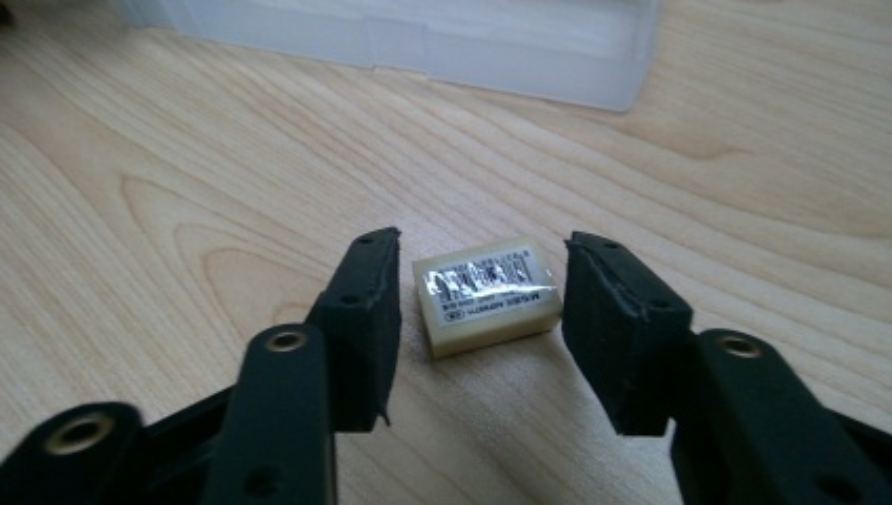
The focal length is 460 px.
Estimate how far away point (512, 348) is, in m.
0.11
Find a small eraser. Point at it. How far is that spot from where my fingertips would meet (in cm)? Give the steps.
Where the fingertips would meet: pixel (481, 278), depth ≈ 11.2 cm
Small eraser: pixel (487, 289), depth ≈ 10.9 cm
Ahead = object depth - fingertip depth = 10.9 - 11.2 = -0.3 cm
Right of the fingertips ≈ 0.1 cm
Down from the fingertips ≈ 0.2 cm
Total distance = √(ahead² + right² + down²) = √((-0.3)² + 0.1² + 0.2²) = 0.4 cm
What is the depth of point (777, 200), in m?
0.14
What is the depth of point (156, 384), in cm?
11.2
